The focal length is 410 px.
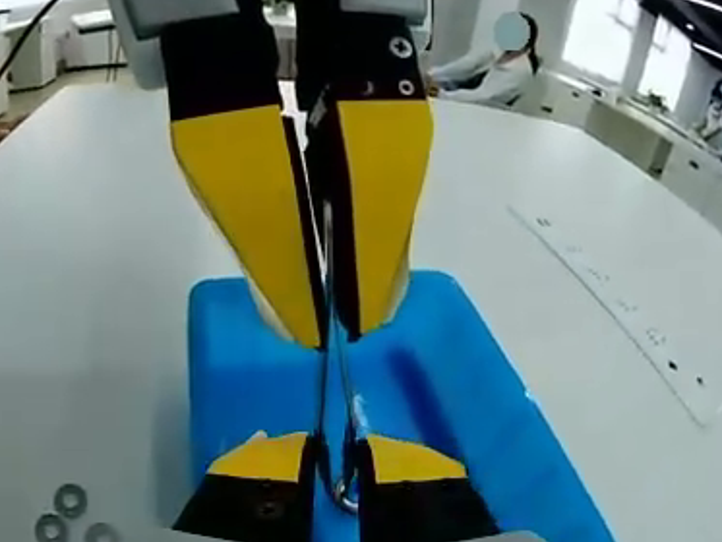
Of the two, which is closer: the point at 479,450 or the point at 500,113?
the point at 479,450

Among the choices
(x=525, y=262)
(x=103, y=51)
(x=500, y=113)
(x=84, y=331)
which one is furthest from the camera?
(x=103, y=51)

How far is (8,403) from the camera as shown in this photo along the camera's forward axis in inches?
5.22

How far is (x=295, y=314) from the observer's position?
2.89 inches

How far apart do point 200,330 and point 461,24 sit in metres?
4.866

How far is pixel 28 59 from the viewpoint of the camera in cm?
255.0

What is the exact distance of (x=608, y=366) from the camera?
0.239m

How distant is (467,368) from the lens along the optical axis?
17.4cm

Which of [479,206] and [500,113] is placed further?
[500,113]

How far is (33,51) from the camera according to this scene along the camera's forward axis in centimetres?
253.8

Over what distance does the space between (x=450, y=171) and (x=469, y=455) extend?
1.160 feet

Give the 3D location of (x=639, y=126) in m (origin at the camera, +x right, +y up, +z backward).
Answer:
(2.101, 1.040, -2.397)

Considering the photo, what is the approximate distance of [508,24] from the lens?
2003mm

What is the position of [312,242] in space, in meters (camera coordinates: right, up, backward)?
(-0.009, 0.005, -0.076)

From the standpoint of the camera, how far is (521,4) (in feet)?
10.717

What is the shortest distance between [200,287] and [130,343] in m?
0.069

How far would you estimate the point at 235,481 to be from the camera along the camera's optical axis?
0.258ft

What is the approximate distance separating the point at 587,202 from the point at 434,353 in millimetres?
415

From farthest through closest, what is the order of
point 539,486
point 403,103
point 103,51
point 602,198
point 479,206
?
1. point 103,51
2. point 602,198
3. point 479,206
4. point 539,486
5. point 403,103

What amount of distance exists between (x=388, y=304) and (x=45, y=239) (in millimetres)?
273

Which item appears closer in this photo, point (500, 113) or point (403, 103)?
point (403, 103)

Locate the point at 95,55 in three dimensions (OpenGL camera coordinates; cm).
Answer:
(-284.3, 230.9, -326.7)

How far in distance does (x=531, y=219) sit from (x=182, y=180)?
33.9cm
